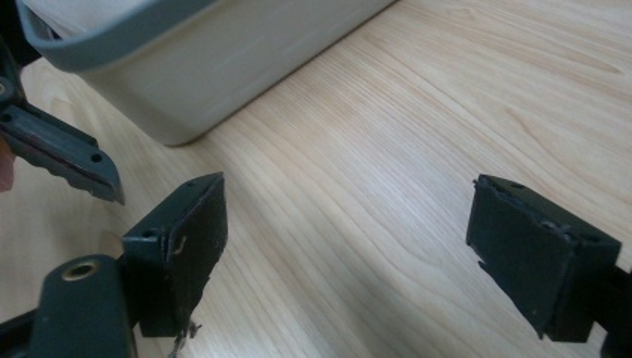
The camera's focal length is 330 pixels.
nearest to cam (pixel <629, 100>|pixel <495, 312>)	Pixel <495, 312>.
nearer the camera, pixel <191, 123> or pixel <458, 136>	Pixel <458, 136>.
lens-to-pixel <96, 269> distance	5.8 cm.
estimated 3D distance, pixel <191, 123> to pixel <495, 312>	19.3 cm.
